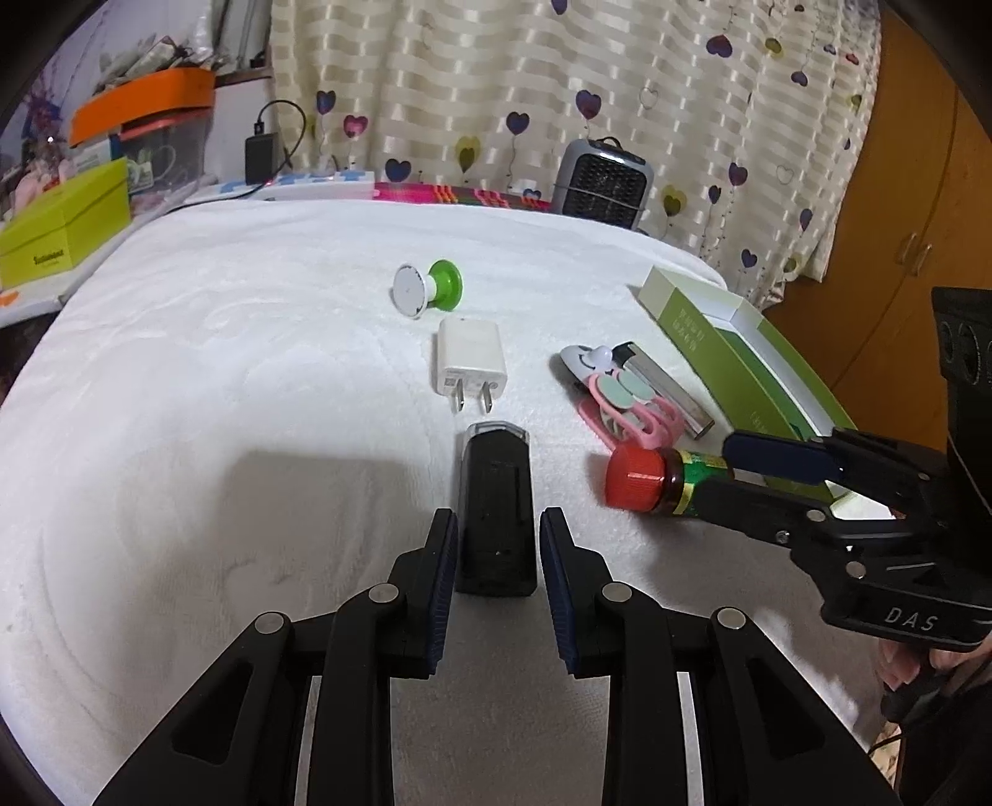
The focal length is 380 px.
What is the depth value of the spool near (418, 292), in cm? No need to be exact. 21 cm
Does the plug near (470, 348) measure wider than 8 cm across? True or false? False
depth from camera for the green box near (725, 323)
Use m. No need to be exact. 0.35 m
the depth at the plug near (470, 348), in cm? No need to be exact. 19 cm
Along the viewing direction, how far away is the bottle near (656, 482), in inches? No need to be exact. 6 in
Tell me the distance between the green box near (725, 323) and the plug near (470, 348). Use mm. 321 mm
